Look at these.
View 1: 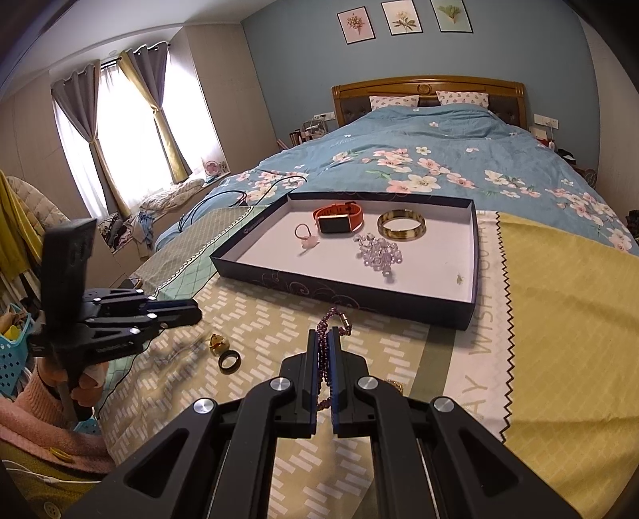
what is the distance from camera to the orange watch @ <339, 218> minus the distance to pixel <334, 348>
Approximately 20.2 cm
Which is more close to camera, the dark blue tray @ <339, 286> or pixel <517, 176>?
The dark blue tray @ <339, 286>
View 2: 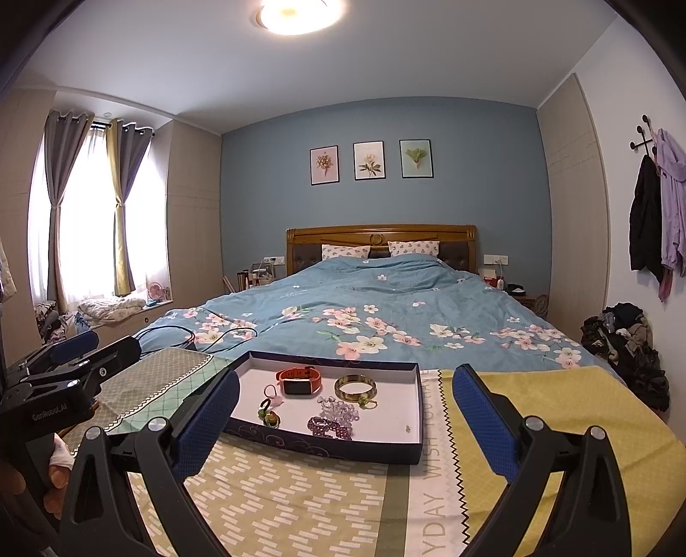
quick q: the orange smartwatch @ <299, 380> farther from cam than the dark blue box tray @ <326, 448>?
Yes
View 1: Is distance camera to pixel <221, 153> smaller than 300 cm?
Yes
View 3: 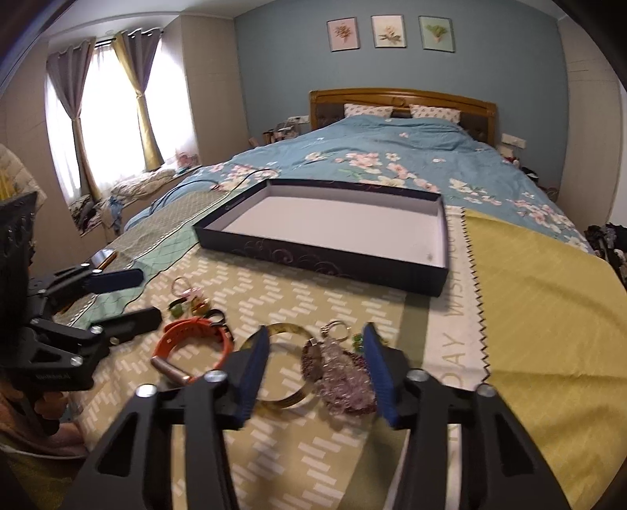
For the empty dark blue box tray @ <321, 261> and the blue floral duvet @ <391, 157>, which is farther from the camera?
The blue floral duvet
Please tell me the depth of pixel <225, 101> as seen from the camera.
Approximately 211.8 cm
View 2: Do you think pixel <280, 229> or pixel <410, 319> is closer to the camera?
Pixel <410, 319>
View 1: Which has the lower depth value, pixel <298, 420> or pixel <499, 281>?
Pixel <298, 420>
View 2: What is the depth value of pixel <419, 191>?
Approximately 223.3 cm
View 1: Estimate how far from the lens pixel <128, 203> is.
Approximately 179.1 cm
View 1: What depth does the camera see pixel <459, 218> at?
Approximately 28.0 cm
